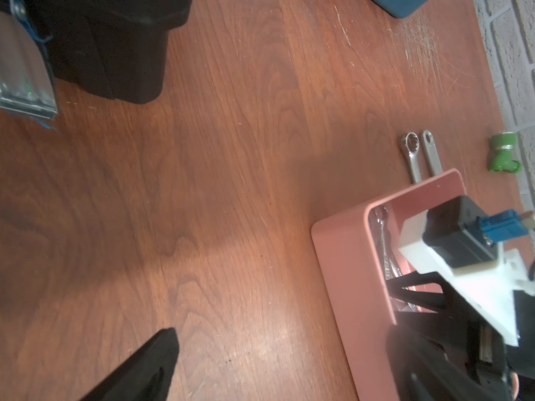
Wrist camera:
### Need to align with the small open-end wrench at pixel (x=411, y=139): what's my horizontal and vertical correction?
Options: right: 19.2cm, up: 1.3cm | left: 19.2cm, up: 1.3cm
right: 19.2cm, up: 1.3cm

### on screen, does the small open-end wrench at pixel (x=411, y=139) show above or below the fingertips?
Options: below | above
above

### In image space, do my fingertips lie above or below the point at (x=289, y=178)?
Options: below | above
below

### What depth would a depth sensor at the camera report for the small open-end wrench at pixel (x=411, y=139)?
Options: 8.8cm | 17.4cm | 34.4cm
34.4cm

